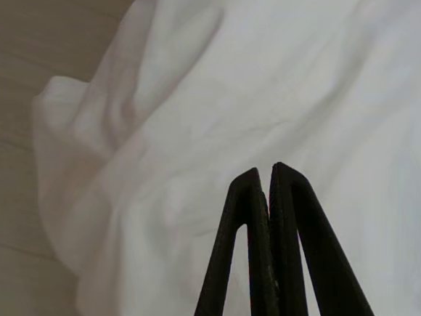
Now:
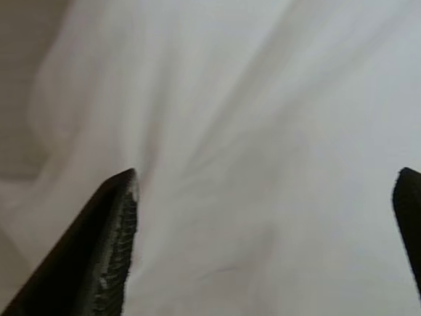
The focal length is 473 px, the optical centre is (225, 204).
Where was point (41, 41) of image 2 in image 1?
[85, 41]
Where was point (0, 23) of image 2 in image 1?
[54, 17]
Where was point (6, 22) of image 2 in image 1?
[60, 18]
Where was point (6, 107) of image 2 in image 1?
[38, 88]
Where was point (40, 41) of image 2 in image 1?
[84, 40]
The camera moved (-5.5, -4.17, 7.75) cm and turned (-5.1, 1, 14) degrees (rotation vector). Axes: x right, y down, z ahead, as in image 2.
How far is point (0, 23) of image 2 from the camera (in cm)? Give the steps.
Match in image 1: (54, 17)
Lens distortion: small
With the camera's turn undone = (54, 17) rotated by (5.1, -1, -14) degrees = (-9, 16)
Shift in x = -9 - 0 = -9 px, too small to triangulate
Estimated depth ~ 92.9 cm
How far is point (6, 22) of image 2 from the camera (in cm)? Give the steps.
Match in image 1: (60, 18)
Lens distortion: small
With the camera's turn undone = (60, 18) rotated by (5.1, -1, -14) degrees = (-3, 16)
Shift in x = -3 - 6 = -9 px, too small to triangulate
Estimated depth ~ 93.4 cm
